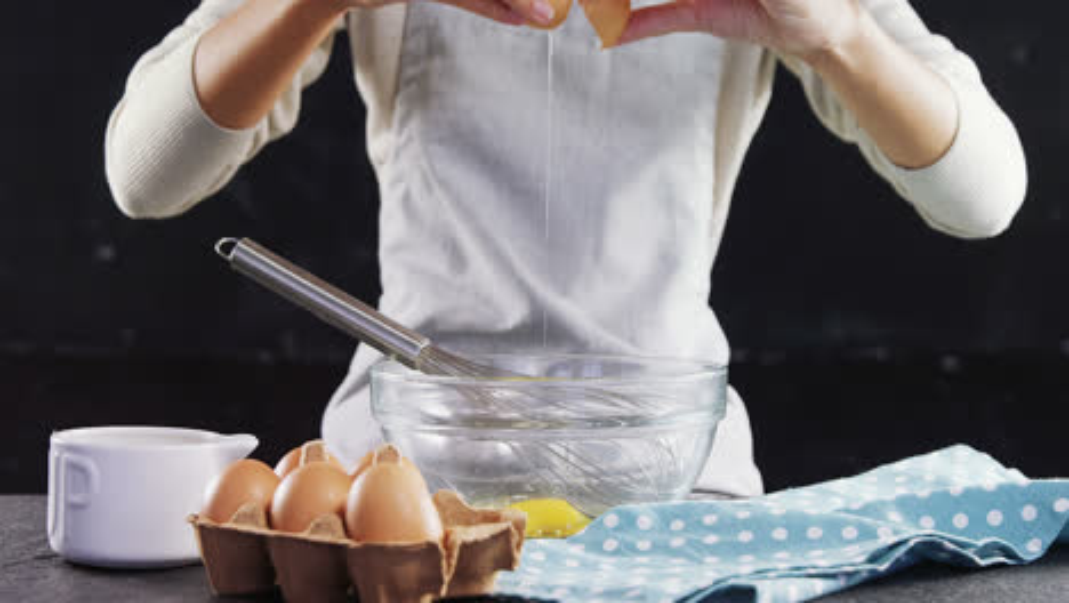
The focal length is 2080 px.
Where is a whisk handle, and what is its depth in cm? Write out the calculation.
Position in the image: (323, 300)
Edges: (218, 243), (419, 352)
Size in the image = sqrt((419 - 218)^2 + (352 - 243)^2) = 229 px
Actual size: about 13.9 cm
Depth = focal length * actual size / size in the image = 2080 * 13.9 / 229 = 126.3 cm
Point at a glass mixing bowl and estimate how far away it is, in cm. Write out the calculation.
Position in the image: (558, 428)
Edges: (380, 423), (713, 428)
Size in the image = sqrt((713 - 380)^2 + (428 - 423)^2) = 333 px
Actual size: about 20.6 cm
Depth = focal length * actual size / size in the image = 2080 * 20.6 / 333 = 128.7 cm
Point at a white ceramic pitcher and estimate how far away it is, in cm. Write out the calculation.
Position in the image: (133, 492)
Edges: (49, 521), (256, 444)
Size in the image = sqrt((256 - 49)^2 + (521 - 444)^2) = 221 px
Actual size: about 12.6 cm
Depth = focal length * actual size / size in the image = 2080 * 12.6 / 221 = 118.6 cm
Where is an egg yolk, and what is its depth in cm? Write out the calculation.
Position in the image: (551, 519)
Edges: (510, 505), (588, 524)
Size in the image = sqrt((588 - 510)^2 + (524 - 505)^2) = 80 px
Actual size: about 4.9 cm
Depth = focal length * actual size / size in the image = 2080 * 4.9 / 80 = 127.4 cm
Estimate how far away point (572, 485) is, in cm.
131.0
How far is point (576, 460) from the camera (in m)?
1.293
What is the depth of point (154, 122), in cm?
164.8
